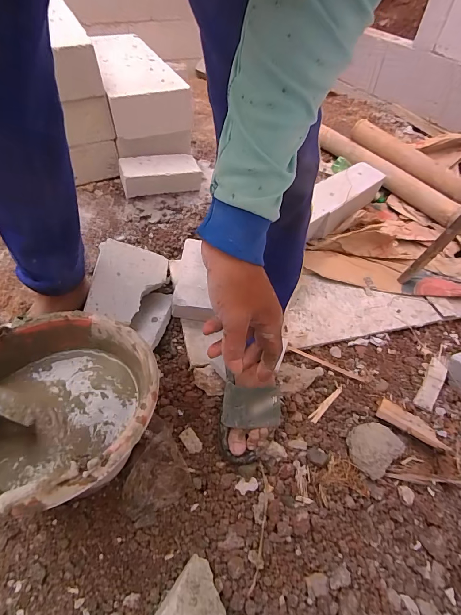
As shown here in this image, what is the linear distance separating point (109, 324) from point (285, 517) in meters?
0.412

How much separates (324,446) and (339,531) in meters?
0.130

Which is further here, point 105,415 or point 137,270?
point 137,270

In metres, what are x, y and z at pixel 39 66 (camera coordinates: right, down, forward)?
(-0.229, -0.289, 0.400)

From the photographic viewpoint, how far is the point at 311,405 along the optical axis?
68.4cm

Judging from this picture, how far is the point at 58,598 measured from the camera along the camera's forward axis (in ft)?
1.486

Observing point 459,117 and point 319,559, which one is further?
point 459,117

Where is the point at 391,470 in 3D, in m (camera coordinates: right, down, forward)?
(0.290, 0.293, 0.602)

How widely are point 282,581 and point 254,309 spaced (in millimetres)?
433

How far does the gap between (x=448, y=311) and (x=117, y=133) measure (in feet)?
3.012

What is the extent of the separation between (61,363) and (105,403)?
0.350 ft

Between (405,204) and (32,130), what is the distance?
1039mm

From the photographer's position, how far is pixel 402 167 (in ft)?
3.581

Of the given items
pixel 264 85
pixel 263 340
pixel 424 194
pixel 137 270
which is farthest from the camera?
pixel 424 194

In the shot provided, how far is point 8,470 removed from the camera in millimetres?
459

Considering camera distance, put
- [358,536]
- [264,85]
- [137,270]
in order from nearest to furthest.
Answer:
1. [264,85]
2. [358,536]
3. [137,270]

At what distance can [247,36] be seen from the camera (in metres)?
0.257

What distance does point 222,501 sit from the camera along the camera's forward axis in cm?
53.9

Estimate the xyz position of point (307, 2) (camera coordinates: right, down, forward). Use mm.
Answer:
(54, -212, 233)

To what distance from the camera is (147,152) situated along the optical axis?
0.865 meters

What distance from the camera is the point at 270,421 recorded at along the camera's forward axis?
59.2 cm

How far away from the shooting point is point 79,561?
47.9cm

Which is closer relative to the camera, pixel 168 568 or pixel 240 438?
pixel 168 568
